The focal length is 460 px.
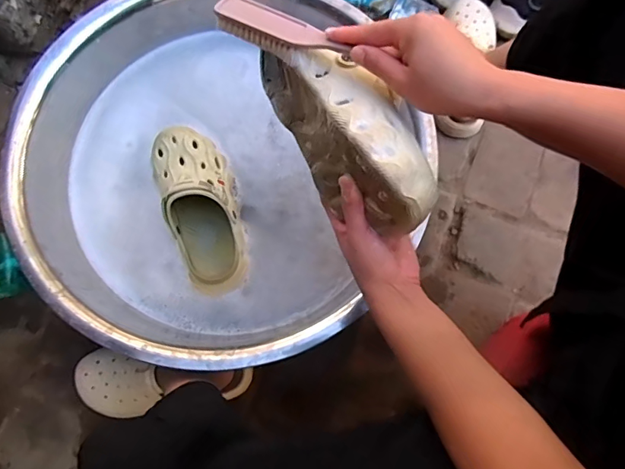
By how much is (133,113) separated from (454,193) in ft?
1.873

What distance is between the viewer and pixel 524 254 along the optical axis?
2.661 ft

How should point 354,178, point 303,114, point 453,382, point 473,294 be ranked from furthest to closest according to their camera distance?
point 473,294 → point 303,114 → point 354,178 → point 453,382

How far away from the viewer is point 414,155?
395mm

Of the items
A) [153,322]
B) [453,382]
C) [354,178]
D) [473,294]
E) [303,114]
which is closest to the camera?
[453,382]

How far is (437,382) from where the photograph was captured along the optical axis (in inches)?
15.42

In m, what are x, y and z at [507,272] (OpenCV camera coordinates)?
(0.336, 0.065, 0.797)

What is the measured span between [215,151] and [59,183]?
0.242m

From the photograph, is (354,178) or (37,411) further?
(37,411)

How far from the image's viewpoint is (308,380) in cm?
75.2

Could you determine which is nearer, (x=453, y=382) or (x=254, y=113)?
(x=453, y=382)

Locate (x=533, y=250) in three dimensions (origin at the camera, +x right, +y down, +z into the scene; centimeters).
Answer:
(38.9, 2.8, 81.4)

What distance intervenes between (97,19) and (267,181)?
360mm

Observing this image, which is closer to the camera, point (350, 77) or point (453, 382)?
point (453, 382)

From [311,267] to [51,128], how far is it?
0.454 meters

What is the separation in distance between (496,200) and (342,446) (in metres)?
0.584

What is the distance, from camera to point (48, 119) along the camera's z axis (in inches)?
27.87

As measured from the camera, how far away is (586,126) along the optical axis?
34.3 cm

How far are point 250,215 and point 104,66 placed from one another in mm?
343

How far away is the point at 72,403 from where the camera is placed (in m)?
0.732

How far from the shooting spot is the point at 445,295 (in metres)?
0.783

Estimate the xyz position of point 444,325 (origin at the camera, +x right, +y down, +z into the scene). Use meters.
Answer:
(0.121, 0.084, 0.424)

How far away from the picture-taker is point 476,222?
2.680 feet
